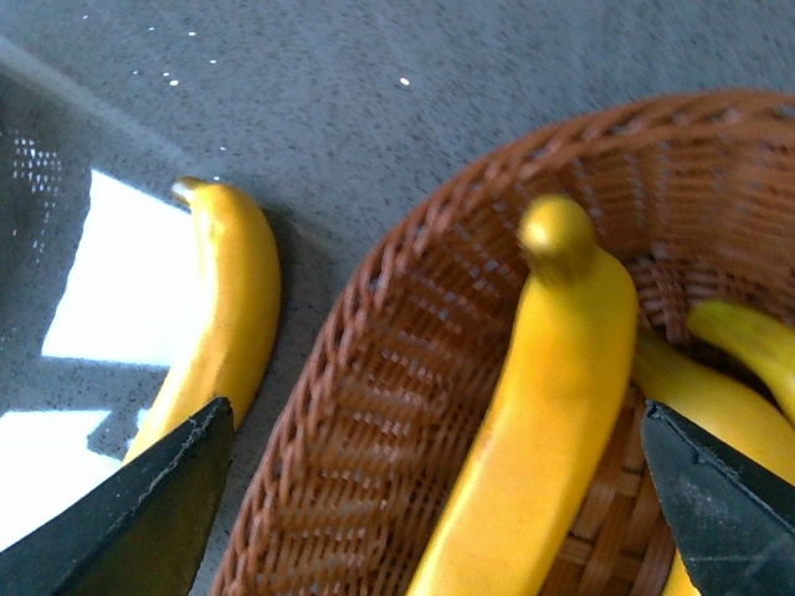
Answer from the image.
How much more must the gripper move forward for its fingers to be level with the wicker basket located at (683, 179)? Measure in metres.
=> approximately 0.077 metres
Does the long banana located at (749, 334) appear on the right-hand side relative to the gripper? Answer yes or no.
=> yes
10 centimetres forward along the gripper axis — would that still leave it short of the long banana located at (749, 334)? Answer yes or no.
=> no
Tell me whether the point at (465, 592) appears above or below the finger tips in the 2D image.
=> below
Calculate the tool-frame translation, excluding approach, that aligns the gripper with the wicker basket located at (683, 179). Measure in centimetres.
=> 8.1 centimetres right, 2.7 centimetres up
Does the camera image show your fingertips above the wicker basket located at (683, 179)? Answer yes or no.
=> no
